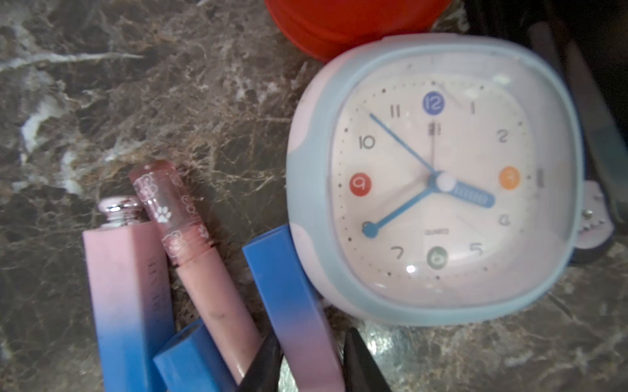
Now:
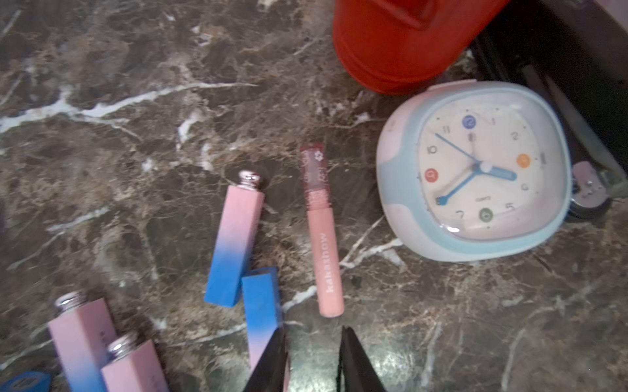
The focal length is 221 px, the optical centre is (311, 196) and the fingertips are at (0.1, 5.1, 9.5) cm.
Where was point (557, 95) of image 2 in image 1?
[579, 78]
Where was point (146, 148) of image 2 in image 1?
out of view
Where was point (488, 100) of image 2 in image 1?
[469, 68]
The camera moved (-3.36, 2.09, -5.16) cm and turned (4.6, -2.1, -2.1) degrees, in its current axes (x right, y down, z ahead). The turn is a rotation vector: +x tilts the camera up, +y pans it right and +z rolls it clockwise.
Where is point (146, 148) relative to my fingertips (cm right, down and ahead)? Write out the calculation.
Match in image 1: out of view, so can't triangulate
Estimated depth ≈ 16.2 cm
Right of the camera ≈ -12.2 cm
Down from the camera ≈ -3.3 cm
From the fingertips = (right, down, depth) - fingertips = (-12.2, -3.3, 16.2) - (0.1, 5.1, 9.5) = (-12.3, -8.4, 6.7) cm
Would closing now pinch that exact spot? no
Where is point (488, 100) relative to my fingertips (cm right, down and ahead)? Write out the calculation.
Match in image 1: (469, 68)
Lens distortion: small
Without the rotation = (469, 68) rotated by (-4.6, 2.1, 2.1) degrees = (479, 93)
Disparity in x = 479 - 488 = -9 px, too small to triangulate
Estimated depth ≈ 12.5 cm
Right of the camera ≈ 10.1 cm
Down from the camera ≈ -5.1 cm
From the fingertips = (right, down, depth) - fingertips = (10.1, -5.1, 12.5) - (0.1, 5.1, 9.5) = (10.0, -10.2, 3.0) cm
Would closing now pinch that exact spot? no
